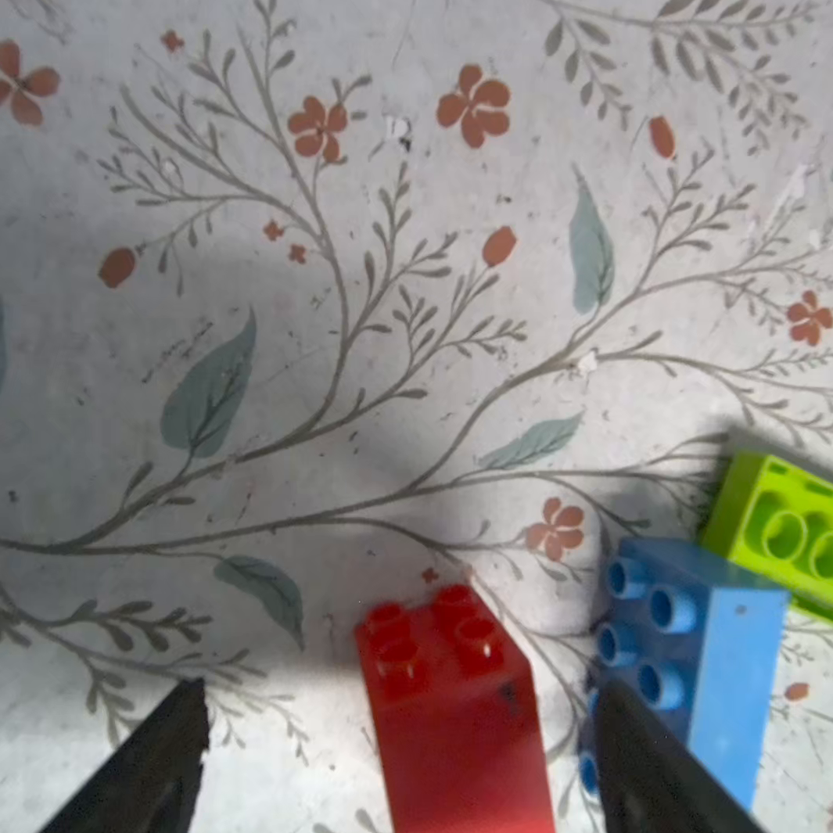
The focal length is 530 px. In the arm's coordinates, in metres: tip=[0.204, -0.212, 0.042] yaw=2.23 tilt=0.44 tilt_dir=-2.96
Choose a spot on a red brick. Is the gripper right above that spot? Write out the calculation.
Red brick: at (450, 723)
Spot straight below the gripper: (395, 706)
Gap right in the picture ≈ 0.010 m
Gap up in the picture ≈ -0.004 m
Picture right, in the arm's axes = (cos(yaw), sin(yaw)) = (cos(2.23), sin(2.23)) = (-0.612, 0.790)
Picture up, in the arm's axes = (-sin(yaw), cos(yaw)) = (-0.790, -0.612)
Move = gap right × picture right + gap up × picture up = 0.010 × (-0.612, 0.790) + (-0.004) × (-0.790, -0.612) = (-0.003, 0.010) m
Goal = tip + move = (0.204, -0.212) + (-0.003, 0.010) = (0.201, -0.202) m
Distance to move = √((-0.003)² + 0.010²) = 0.010 m
Lined up (within 0.02 m)? 0.010 < 0.02, so yes
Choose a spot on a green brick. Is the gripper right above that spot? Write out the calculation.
Green brick: at (825, 548)
Spot straight below the gripper: (395, 706)
Gap right in the picture ≈ 0.121 m
Gap up in the picture ≈ 0.013 m
Picture right, in the arm's axes = (cos(yaw), sin(yaw)) = (cos(2.23), sin(2.23)) = (-0.612, 0.790)
Picture up, in the arm's axes = (-sin(yaw), cos(yaw)) = (-0.790, -0.612)
Move = gap right × picture right + gap up × picture up = 0.121 × (-0.612, 0.790) + 0.013 × (-0.790, -0.612) = (-0.084, 0.088) m
Goal = tip + move = (0.204, -0.212) + (-0.084, 0.088) = (0.120, -0.124) m
Distance to move = √((-0.084)² + 0.088²) = 0.122 m
Lined up (within 0.02 m)? 0.122 ≥ 0.02, so no
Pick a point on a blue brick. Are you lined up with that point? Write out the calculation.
Blue brick: at (701, 676)
Spot straight below the gripper: (395, 706)
Gap right in the picture ≈ 0.064 m
Gap up in the picture ≈ -0.001 m
Picture right, in the arm's axes = (cos(yaw), sin(yaw)) = (cos(2.23), sin(2.23)) = (-0.612, 0.790)
Picture up, in the arm's axes = (-sin(yaw), cos(yaw)) = (-0.790, -0.612)
Move = gap right × picture right + gap up × picture up = 0.064 × (-0.612, 0.790) + (-0.001) × (-0.790, -0.612) = (-0.038, 0.051) m
Goal = tip + move = (0.204, -0.212) + (-0.038, 0.051) = (0.166, -0.161) m
Distance to move = √((-0.038)² + 0.051²) = 0.064 m
Lined up (within 0.02 m)? 0.064 ≥ 0.02, so no
